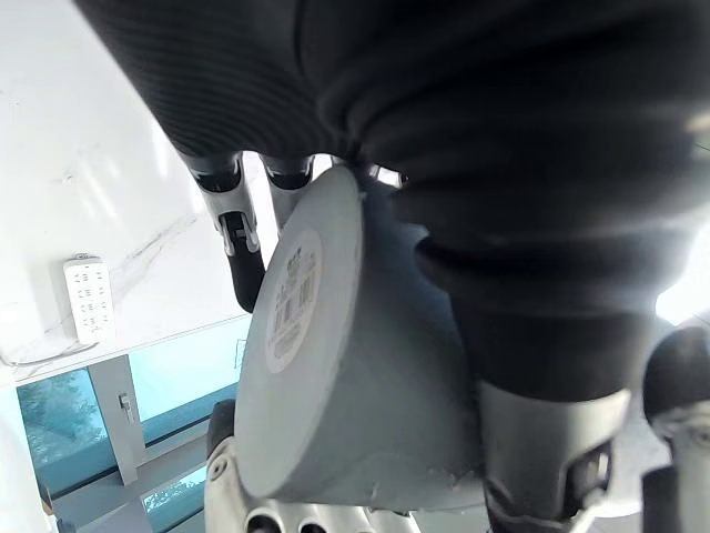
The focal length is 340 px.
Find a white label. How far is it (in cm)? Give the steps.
Pixel: (300, 277)
Edge pixels: (277, 372), (311, 230)
Size in pixels = √((311 - 277)² + (372 - 230)²) = 146 px
Physical size ≈ 4.3 cm
Depth = focal length · physical size / size in pixels = 340 · 4.3 / 146 = 10.0 cm
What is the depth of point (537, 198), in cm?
4.7
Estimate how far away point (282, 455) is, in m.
0.079
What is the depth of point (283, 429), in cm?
8.3
